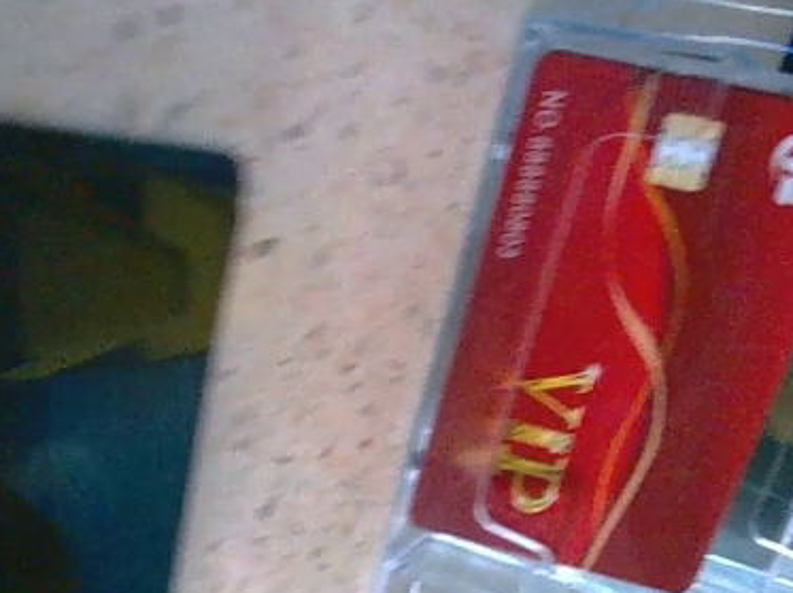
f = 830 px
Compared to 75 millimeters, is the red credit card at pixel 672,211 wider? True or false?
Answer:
false
